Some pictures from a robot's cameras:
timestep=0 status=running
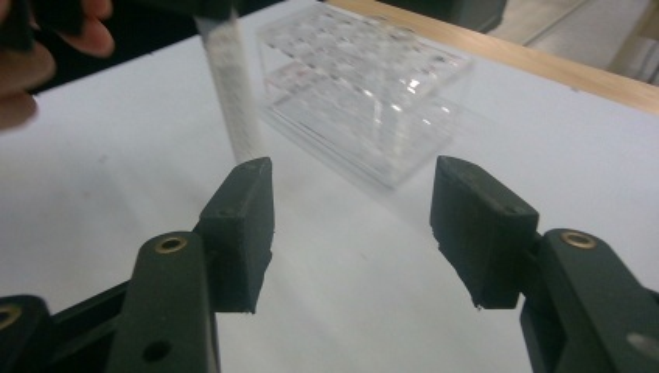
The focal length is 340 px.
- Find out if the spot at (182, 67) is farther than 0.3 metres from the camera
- Yep.
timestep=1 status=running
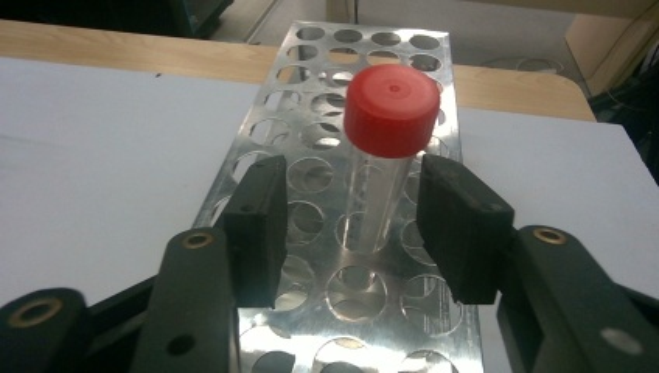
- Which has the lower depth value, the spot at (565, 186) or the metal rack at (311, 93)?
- Between the spot at (565, 186) and the metal rack at (311, 93), the one closer to the camera is the metal rack at (311, 93).
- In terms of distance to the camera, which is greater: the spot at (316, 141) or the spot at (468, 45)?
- Of the spot at (316, 141) and the spot at (468, 45), the one farther from the camera is the spot at (468, 45).
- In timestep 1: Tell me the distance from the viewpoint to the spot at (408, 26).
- The depth of the spot at (408, 26) is 1.803 metres.
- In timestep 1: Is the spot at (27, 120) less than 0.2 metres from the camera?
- Nope.
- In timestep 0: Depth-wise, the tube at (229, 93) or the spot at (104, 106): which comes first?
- Depth-wise, of the tube at (229, 93) and the spot at (104, 106), the nearer is the tube at (229, 93).
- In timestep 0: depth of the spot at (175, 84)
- In camera coordinates, the spot at (175, 84) has a depth of 0.361 metres.
